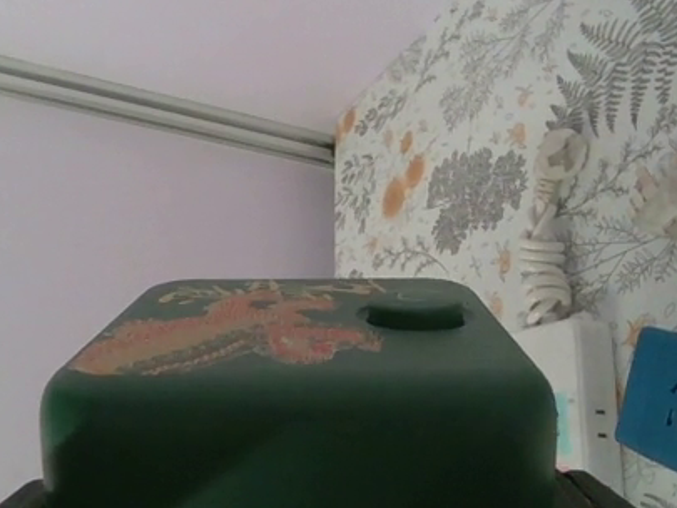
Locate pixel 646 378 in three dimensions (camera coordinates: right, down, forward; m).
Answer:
(0.142, 0.058, 0.341)

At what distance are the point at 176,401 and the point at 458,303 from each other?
43mm

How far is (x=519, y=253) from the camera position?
1.586ft

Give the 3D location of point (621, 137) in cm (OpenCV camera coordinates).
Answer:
(17.5, -7.2, 45.9)

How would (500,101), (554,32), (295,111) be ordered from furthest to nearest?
(295,111) > (500,101) > (554,32)

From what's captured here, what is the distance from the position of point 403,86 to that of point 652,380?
0.450m

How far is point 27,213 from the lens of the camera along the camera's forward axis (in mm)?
708

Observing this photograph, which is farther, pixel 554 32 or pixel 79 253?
pixel 79 253

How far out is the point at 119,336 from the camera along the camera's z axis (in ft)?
0.295

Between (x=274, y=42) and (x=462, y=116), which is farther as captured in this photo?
(x=274, y=42)

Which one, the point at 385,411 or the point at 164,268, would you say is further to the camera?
the point at 164,268

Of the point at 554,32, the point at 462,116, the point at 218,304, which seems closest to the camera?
the point at 218,304

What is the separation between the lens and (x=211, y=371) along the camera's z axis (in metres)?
0.079

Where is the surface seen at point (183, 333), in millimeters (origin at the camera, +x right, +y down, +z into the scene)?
(-20, 10, 91)

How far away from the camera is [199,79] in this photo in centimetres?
77.1

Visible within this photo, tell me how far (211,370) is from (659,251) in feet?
1.289

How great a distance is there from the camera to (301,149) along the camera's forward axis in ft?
2.876

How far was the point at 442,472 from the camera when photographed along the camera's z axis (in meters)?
0.078

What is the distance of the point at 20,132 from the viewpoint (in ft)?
2.399

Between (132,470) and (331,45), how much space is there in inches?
27.10

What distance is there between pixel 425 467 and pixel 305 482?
0.043 ft

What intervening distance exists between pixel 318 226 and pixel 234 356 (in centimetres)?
78.4

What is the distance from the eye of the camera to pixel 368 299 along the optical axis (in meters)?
0.106
